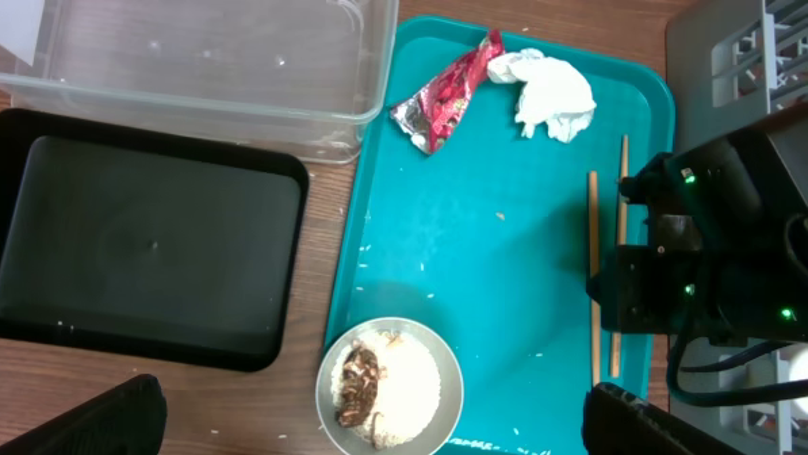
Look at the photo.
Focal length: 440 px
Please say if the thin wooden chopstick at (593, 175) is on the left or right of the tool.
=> right
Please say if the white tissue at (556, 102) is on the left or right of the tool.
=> right
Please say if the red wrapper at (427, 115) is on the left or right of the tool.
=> right
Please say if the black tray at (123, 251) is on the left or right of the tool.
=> left
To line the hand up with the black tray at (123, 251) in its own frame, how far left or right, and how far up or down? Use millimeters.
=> left 225 / down 104
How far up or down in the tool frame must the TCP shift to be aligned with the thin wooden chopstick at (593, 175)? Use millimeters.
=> down 58
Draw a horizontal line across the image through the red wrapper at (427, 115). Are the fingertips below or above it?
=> below
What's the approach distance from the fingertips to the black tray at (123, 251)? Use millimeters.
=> 276
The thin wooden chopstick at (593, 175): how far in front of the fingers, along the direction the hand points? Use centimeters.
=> 35.5
